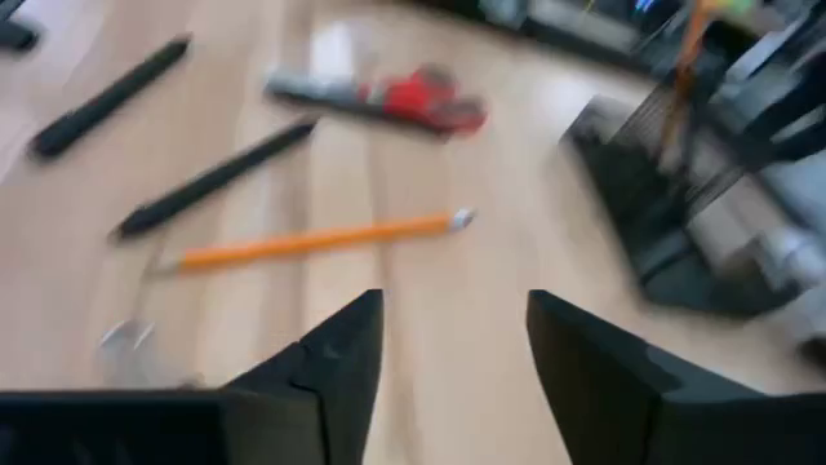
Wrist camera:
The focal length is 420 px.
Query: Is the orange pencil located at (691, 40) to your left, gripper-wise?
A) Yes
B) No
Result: B
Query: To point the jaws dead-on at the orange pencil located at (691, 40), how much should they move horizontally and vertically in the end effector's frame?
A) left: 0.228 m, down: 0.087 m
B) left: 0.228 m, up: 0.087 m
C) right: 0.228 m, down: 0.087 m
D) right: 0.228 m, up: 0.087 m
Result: D
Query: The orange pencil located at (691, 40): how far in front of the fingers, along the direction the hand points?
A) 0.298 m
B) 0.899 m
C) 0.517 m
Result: A
